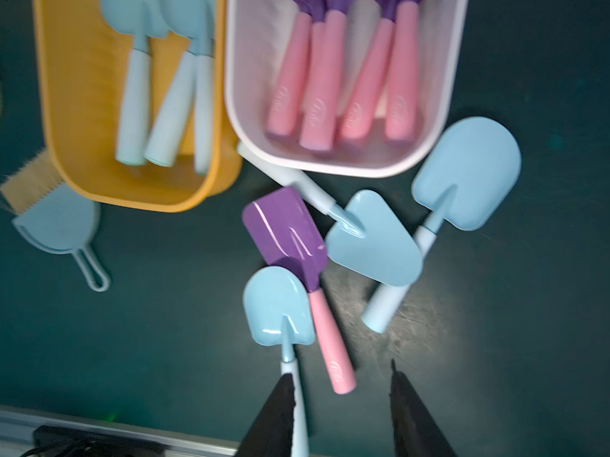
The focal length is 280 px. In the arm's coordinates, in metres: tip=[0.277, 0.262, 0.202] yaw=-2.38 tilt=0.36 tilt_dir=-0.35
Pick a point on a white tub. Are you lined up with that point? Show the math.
White tub: at (260, 19)
Going straight down, the gripper lands at: (368, 269)
Error right in the image ≈ -0.091 m
Error up in the image ≈ 0.196 m
Image right, in the arm's axes = (cos(yaw), sin(yaw)) = (cos(-2.38), sin(-2.38)) = (-0.724, -0.690)
Image up, in the arm's axes = (-sin(yaw), cos(yaw)) = (0.690, -0.724)
Move = error right * image right + error up * image up = -0.091 * (-0.724, -0.690) + 0.196 * (0.690, -0.724) = (0.201, -0.079) m
Target = tip + move = (0.277, 0.262) + (0.201, -0.079) = (0.478, 0.183) m
Distance to move = sqrt(0.201^2 + (-0.079)^2) = 0.216 m
Lined up (within 0.02 m)? 0.216 >= 0.02, so no
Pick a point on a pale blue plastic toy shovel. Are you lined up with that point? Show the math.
Pale blue plastic toy shovel: at (466, 179)
Going straight down, the gripper lands at: (368, 269)
Error right in the image ≈ 0.084 m
Error up in the image ≈ 0.078 m
Image right, in the arm's axes = (cos(yaw), sin(yaw)) = (cos(-2.38), sin(-2.38)) = (-0.724, -0.690)
Image up, in the arm's axes = (-sin(yaw), cos(yaw)) = (0.690, -0.724)
Move = error right * image right + error up * image up = 0.084 * (-0.724, -0.690) + 0.078 * (0.690, -0.724) = (-0.007, -0.114) m
Target = tip + move = (0.277, 0.262) + (-0.007, -0.114) = (0.270, 0.148) m
Distance to move = sqrt((-0.007)^2 + (-0.114)^2) = 0.114 m
Lined up (within 0.02 m)? 0.114 >= 0.02, so no
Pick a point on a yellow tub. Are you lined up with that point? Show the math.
Yellow tub: at (83, 52)
Going straight down, the gripper lands at: (368, 269)
Error right in the image ≈ -0.265 m
Error up in the image ≈ 0.183 m
Image right, in the arm's axes = (cos(yaw), sin(yaw)) = (cos(-2.38), sin(-2.38)) = (-0.724, -0.690)
Image up, in the arm's axes = (-sin(yaw), cos(yaw)) = (0.690, -0.724)
Move = error right * image right + error up * image up = -0.265 * (-0.724, -0.690) + 0.183 * (0.690, -0.724) = (0.318, 0.050) m
Target = tip + move = (0.277, 0.262) + (0.318, 0.050) = (0.595, 0.312) m
Distance to move = sqrt(0.318^2 + 0.050^2) = 0.322 m
Lined up (within 0.02 m)? 0.322 >= 0.02, so no
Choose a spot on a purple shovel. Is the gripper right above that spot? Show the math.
Purple shovel: at (277, 220)
Going straight down, the gripper lands at: (368, 269)
Error right in the image ≈ -0.089 m
Error up in the image ≈ 0.040 m
Image right, in the arm's axes = (cos(yaw), sin(yaw)) = (cos(-2.38), sin(-2.38)) = (-0.724, -0.690)
Image up, in the arm's axes = (-sin(yaw), cos(yaw)) = (0.690, -0.724)
Move = error right * image right + error up * image up = -0.089 * (-0.724, -0.690) + 0.040 * (0.690, -0.724) = (0.092, 0.032) m
Target = tip + move = (0.277, 0.262) + (0.092, 0.032) = (0.369, 0.294) m
Distance to move = sqrt(0.092^2 + 0.032^2) = 0.097 m
Lined up (within 0.02 m)? 0.097 >= 0.02, so no
